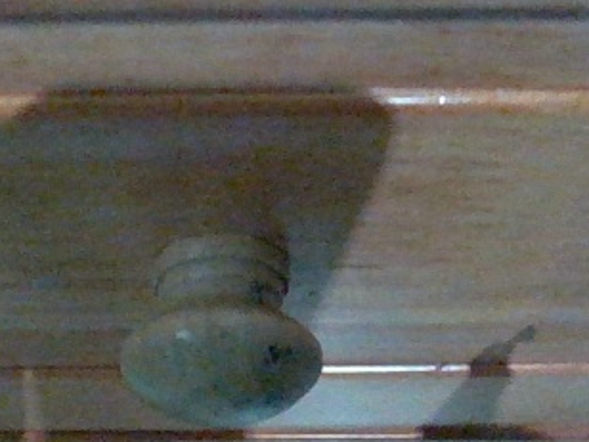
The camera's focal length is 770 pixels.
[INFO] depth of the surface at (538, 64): 7.3cm
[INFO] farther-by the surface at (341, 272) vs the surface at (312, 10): 3.5cm
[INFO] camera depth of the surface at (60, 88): 7.0cm
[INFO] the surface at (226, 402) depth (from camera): 8.7cm
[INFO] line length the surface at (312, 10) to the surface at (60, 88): 2.5cm
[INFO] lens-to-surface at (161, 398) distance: 8.9cm
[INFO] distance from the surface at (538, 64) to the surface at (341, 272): 3.9cm
